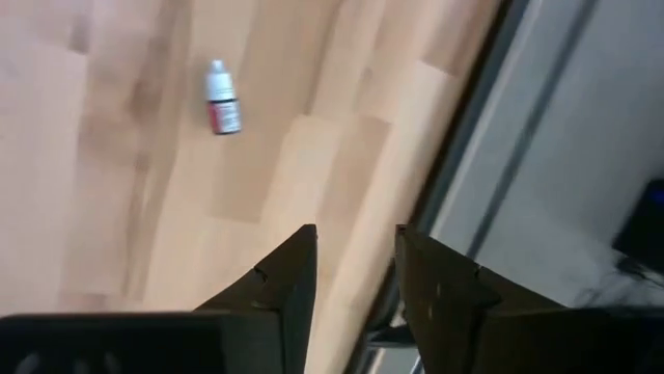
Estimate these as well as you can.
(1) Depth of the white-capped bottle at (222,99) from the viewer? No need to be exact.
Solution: approx. 219 mm
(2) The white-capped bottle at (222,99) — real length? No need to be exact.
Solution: approx. 47 mm
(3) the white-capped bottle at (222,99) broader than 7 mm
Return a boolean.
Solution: true
